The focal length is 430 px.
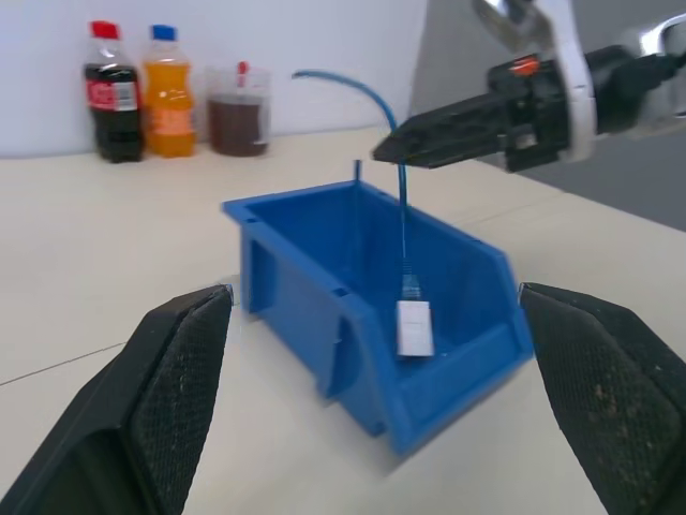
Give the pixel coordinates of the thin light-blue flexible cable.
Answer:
(401,221)

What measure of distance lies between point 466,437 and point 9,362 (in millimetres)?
275

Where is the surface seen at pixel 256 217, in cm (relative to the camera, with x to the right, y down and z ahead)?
(-5.2, -2.6, 25.4)

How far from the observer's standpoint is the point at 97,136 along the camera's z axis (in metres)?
0.547

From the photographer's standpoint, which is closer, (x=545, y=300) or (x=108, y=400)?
(x=108, y=400)

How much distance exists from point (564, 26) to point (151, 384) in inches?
10.36

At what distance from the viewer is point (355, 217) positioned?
33.0 centimetres

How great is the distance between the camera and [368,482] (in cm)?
21.0

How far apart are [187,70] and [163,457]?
1.969 feet

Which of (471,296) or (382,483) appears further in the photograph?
(471,296)

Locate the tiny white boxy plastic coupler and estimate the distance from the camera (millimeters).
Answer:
(415, 326), 268 millimeters

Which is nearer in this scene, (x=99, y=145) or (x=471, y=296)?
(x=471, y=296)

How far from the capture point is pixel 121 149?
553mm

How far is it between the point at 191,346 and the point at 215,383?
0.73 inches

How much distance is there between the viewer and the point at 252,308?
0.964 ft

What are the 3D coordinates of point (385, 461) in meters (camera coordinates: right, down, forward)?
(0.022, 0.106, 0.221)

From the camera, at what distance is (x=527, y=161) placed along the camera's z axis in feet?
0.825

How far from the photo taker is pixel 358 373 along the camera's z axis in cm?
22.3

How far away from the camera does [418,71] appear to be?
35.02 inches
